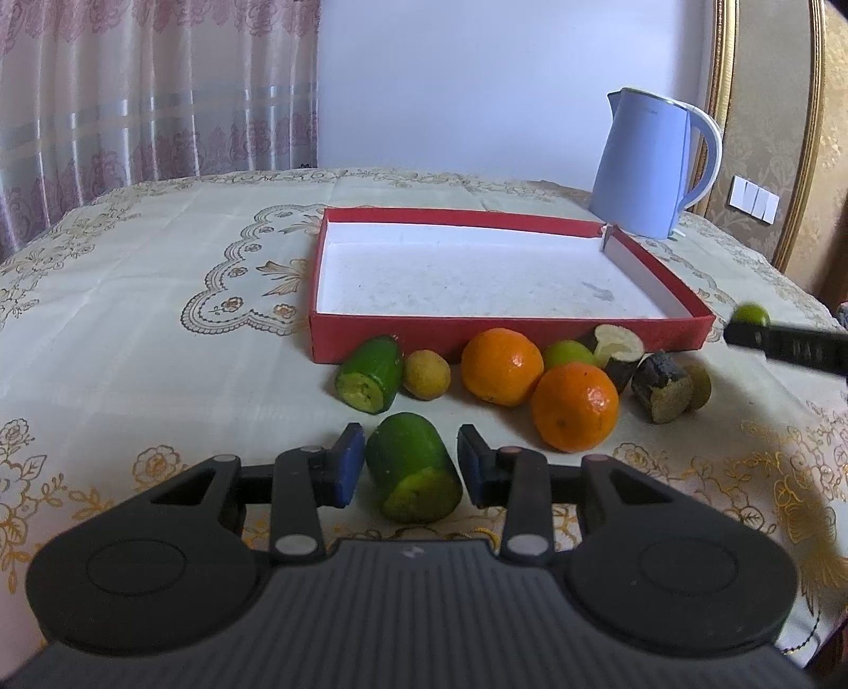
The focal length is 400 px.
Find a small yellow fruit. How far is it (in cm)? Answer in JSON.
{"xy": [425, 369], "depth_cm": 20.0}
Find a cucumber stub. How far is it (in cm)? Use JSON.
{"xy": [369, 379], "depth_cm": 18.2}
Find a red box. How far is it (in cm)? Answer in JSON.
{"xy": [431, 278], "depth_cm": 31.7}
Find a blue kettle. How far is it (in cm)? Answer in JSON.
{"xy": [640, 192], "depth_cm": 49.8}
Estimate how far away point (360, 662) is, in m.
0.036
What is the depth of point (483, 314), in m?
0.281
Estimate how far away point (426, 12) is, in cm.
89.7
